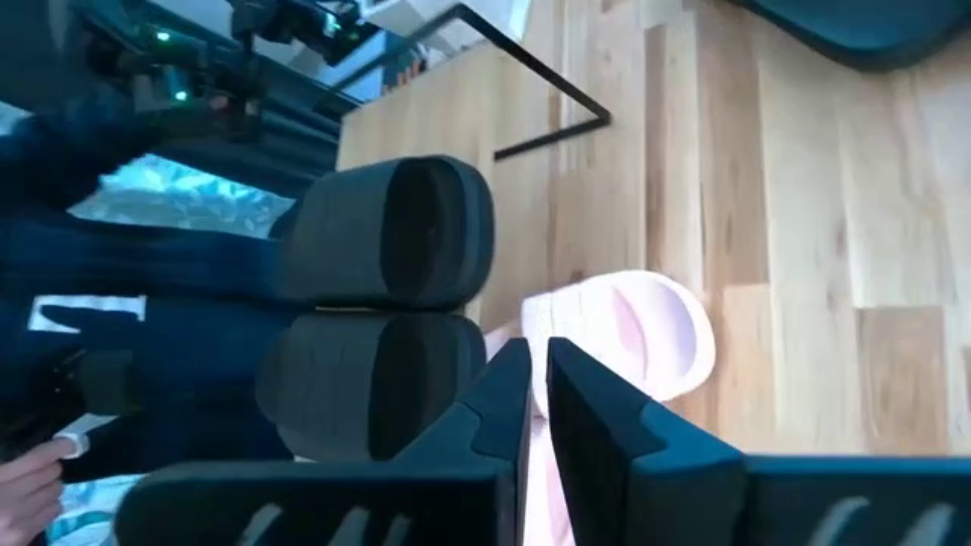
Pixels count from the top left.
[request] Mirror the photo across its vertical centre line. From the pink slide seen at (631,317), which way is the black slide seen at (389,241) now, right or left?
[reply] right
[request] Someone faces the lens and wants the black slide seen at (389,241). Starting from the pink slide seen at (631,317), which way should they reach, their right or left?
[reply] right
